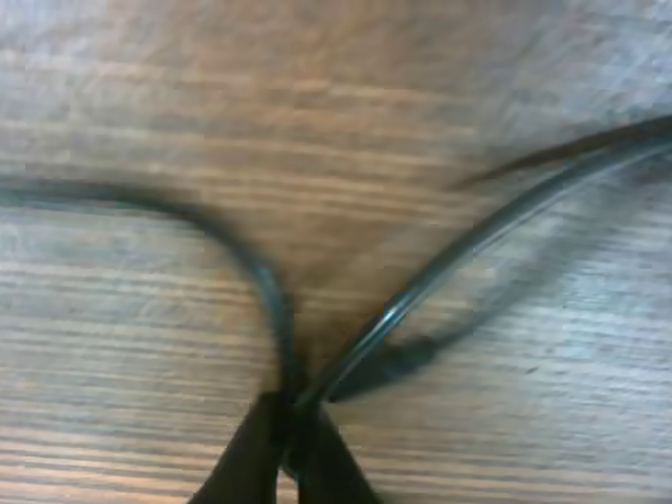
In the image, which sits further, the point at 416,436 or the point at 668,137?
the point at 416,436

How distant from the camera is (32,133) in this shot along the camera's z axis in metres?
0.061

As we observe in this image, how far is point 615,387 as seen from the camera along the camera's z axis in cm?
9.9

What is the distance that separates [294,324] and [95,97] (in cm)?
4.9

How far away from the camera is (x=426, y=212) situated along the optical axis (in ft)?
0.242

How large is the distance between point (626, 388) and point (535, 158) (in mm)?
59

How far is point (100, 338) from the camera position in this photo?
0.082m

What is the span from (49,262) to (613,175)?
9.2 centimetres

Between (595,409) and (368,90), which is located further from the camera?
(595,409)

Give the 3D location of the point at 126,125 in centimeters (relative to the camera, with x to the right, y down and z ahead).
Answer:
(-3.0, -1.8, 6.2)

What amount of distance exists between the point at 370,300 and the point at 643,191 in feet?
0.150

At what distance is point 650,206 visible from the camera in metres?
0.077

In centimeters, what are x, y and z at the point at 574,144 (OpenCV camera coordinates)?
(3.5, -1.6, 7.0)

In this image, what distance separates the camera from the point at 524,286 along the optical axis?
0.273ft

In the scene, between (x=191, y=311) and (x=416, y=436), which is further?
(x=416, y=436)

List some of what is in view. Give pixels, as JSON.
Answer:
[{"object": "thin black cables", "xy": [479, 240]}]

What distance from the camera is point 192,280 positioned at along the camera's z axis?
77mm

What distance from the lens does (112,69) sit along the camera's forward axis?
5.8 centimetres
